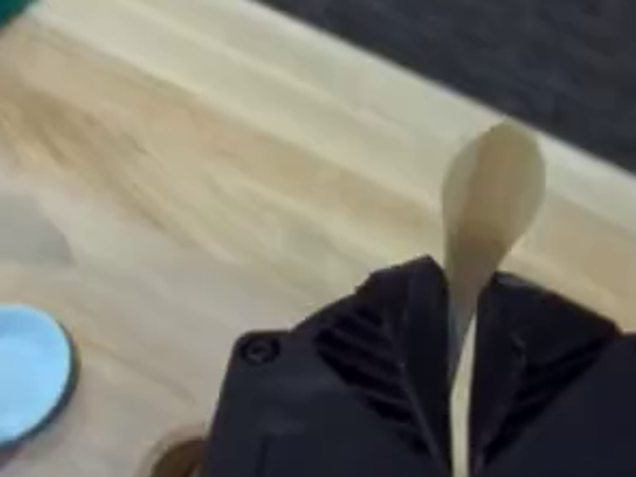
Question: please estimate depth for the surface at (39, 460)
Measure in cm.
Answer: About 45.6 centimetres.

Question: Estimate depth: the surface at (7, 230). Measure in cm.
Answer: About 51.9 centimetres.

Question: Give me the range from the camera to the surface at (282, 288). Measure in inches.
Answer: About 19.1 inches.

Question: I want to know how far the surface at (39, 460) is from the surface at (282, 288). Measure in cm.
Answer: About 15.8 centimetres.

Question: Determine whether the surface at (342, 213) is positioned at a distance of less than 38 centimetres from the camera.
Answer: Nope.

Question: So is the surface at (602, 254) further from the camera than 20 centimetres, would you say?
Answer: Yep.

